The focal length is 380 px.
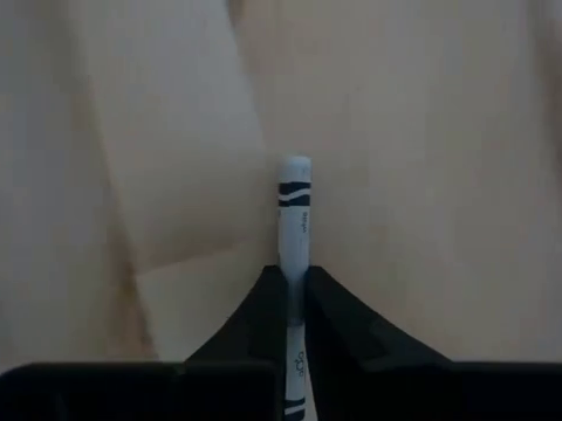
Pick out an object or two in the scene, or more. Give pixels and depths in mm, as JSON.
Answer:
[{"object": "grey-white crayon", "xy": [294, 199], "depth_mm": 102}]

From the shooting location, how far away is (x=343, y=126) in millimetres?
110

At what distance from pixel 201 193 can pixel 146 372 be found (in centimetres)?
7.6

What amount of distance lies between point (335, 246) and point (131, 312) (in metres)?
0.062

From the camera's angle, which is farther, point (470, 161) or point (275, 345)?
point (470, 161)

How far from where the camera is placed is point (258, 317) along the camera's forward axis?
71 millimetres

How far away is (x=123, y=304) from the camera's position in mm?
106

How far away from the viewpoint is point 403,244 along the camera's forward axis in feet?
0.371

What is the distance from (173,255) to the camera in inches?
4.19

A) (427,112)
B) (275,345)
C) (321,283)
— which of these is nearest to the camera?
(275,345)

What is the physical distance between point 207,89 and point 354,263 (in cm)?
6.5

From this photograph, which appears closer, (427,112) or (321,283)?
(321,283)

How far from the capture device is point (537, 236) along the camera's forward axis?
0.117 metres

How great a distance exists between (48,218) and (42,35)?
0.050m

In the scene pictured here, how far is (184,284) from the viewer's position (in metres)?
0.107

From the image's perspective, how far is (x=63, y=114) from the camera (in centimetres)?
10.2

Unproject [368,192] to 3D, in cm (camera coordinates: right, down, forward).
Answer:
(2.5, -0.5, 11.1)

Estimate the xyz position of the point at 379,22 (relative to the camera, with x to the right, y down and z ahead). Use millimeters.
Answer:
(28, -54, 110)
